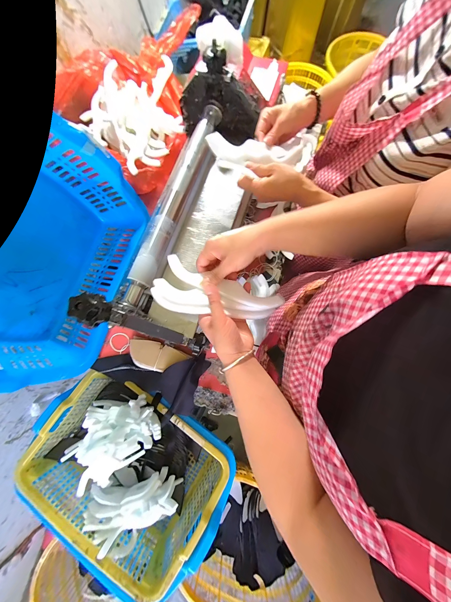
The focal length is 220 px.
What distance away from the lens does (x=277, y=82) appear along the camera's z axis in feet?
1.805

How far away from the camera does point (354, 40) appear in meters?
1.441

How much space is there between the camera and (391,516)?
136 mm

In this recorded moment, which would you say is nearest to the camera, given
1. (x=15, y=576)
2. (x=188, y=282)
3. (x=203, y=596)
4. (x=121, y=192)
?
(x=188, y=282)

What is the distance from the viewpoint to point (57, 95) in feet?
1.930

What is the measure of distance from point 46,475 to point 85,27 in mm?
1262

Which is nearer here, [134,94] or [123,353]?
[123,353]

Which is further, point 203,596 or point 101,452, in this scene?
point 203,596

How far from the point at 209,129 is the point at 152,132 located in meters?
0.307

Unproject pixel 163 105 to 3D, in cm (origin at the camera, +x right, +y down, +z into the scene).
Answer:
(-18.4, -58.0, 64.6)

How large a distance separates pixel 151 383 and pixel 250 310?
1.239ft

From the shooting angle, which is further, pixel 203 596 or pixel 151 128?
pixel 203 596

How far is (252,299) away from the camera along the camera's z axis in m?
0.360

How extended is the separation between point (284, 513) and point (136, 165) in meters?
0.784

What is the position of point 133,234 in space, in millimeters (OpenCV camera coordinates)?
(-272, -198, 644)

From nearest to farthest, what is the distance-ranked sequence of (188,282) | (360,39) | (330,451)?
(330,451) → (188,282) → (360,39)

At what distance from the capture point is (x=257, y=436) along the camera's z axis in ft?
0.943

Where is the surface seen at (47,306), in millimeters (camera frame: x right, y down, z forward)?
(-493, 16, 602)

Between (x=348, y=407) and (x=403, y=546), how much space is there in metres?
0.077

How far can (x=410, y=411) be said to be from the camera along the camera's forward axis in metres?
0.151

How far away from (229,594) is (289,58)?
2709 mm

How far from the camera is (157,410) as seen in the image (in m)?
0.612

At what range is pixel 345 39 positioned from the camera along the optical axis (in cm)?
140.1
